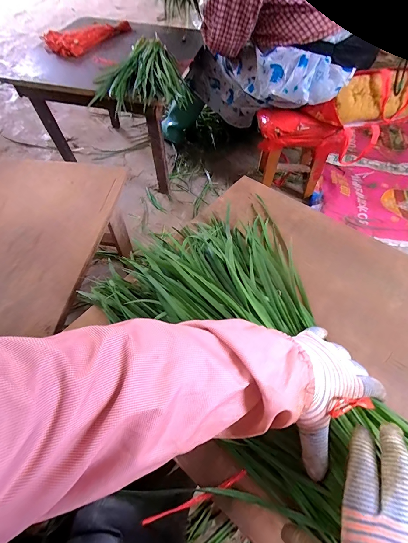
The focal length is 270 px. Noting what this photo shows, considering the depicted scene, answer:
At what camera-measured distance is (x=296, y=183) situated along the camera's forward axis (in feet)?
4.132

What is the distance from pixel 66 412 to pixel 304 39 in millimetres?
1042

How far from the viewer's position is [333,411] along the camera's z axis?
0.863 ft

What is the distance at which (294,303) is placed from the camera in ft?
1.312

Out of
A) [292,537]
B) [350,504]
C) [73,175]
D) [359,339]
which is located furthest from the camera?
[73,175]

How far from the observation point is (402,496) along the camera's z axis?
0.651 feet

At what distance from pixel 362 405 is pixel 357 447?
0.202ft

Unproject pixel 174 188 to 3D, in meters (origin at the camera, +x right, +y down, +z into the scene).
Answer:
(-0.133, -0.371, 1.210)

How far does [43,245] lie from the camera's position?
1.839ft

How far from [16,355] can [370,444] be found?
0.276m

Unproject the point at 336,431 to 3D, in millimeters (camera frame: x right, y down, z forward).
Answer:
(132, 159, 271)

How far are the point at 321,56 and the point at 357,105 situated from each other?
18.1 centimetres

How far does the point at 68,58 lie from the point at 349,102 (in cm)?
104.6

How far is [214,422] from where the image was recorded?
0.716ft

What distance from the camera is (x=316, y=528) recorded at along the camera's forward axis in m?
0.266

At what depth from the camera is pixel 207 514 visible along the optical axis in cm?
60.0

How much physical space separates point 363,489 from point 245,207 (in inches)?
17.41

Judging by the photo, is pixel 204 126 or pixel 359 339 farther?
pixel 204 126

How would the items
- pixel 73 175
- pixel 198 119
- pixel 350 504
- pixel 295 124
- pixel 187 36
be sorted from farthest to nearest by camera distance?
pixel 198 119 > pixel 187 36 > pixel 295 124 > pixel 73 175 > pixel 350 504

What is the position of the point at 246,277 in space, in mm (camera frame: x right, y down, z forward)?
(63, 9, 405)

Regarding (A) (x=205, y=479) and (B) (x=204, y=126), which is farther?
(B) (x=204, y=126)

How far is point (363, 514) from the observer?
0.201 m
